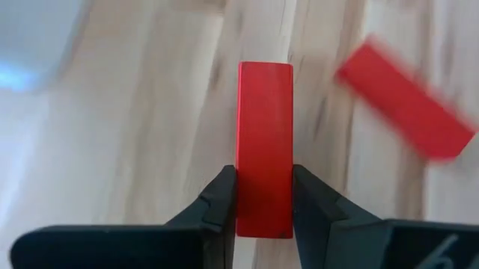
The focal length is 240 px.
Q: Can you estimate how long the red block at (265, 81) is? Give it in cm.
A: Around 7.4 cm long.
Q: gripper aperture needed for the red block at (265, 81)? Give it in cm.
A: Probably around 2.3 cm.
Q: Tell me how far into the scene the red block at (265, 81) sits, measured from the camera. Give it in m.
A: About 0.107 m.
